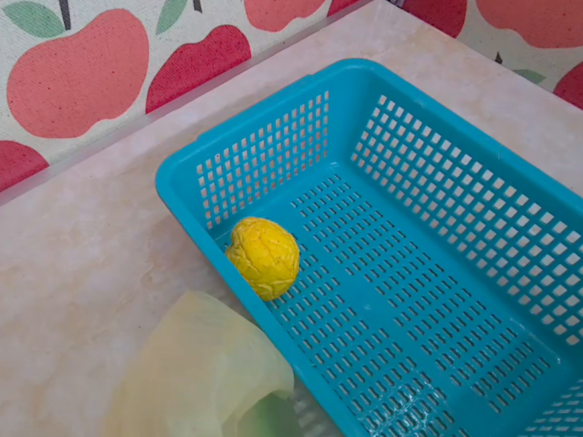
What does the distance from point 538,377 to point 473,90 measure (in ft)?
1.145

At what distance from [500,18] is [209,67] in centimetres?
41.2

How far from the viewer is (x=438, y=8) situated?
2.613ft

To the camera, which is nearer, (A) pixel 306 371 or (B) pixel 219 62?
(A) pixel 306 371

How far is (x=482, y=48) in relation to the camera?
782 mm

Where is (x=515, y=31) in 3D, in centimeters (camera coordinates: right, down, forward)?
(28.9, -23.9, 73.8)

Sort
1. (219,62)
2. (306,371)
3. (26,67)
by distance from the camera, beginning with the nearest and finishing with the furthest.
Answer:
(306,371)
(26,67)
(219,62)

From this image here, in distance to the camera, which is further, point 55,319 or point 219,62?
point 219,62

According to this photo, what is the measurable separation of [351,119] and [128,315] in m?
0.305

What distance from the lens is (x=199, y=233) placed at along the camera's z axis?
35.3 cm

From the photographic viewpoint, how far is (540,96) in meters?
0.660

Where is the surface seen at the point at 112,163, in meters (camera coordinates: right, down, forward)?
(-0.220, -0.064, 0.516)

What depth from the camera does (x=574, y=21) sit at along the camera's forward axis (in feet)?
2.249

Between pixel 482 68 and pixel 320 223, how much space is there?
0.333 m

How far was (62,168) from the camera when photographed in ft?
1.697

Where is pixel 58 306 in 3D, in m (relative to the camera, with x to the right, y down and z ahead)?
(-0.233, 0.083, 0.403)

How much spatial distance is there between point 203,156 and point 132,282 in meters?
0.141

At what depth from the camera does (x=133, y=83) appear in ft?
1.823

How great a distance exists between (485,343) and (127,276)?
333mm

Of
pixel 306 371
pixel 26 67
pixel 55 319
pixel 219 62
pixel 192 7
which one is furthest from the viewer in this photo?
pixel 219 62

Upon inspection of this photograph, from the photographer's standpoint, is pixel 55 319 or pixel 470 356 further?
pixel 470 356

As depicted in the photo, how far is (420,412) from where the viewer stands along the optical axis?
0.408 meters

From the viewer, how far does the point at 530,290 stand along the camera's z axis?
460mm
